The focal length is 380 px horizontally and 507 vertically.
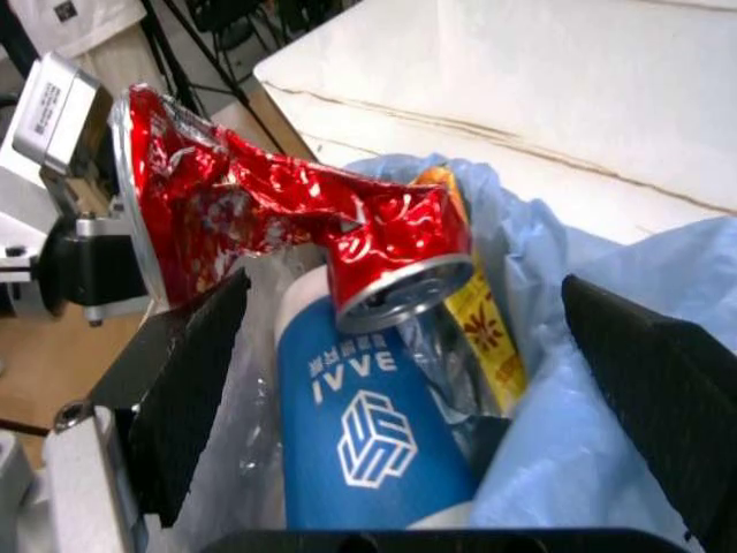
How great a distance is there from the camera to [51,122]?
6.98 inches

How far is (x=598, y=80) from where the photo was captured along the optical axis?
0.43 meters

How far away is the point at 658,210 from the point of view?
1.009ft

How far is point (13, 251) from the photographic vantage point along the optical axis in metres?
0.17

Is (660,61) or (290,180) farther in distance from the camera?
(660,61)

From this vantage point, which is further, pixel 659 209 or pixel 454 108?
pixel 454 108

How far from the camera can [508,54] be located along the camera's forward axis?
51.1 cm

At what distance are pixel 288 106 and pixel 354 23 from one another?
0.789 feet

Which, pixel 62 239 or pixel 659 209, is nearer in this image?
pixel 62 239

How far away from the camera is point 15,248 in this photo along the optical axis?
169 millimetres

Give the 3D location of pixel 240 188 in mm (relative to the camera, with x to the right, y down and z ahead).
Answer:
(-40, -22, 116)

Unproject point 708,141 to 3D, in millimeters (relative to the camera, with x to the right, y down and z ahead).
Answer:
(310, -95, 334)

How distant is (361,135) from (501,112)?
178 mm

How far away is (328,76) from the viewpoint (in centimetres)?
63.4

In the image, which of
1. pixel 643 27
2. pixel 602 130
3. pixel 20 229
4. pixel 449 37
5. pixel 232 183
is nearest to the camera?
pixel 232 183

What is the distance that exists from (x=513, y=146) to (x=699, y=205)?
0.17m

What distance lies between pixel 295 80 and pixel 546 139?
17.63 inches

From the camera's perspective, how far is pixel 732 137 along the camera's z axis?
329 mm

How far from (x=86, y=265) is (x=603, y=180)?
1.300ft

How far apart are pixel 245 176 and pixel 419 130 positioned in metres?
0.38

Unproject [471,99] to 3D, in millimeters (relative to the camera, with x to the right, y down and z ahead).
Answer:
(133, -173, 473)

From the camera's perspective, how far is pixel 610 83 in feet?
1.37

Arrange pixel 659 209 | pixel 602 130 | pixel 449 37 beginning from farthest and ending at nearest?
pixel 449 37
pixel 602 130
pixel 659 209
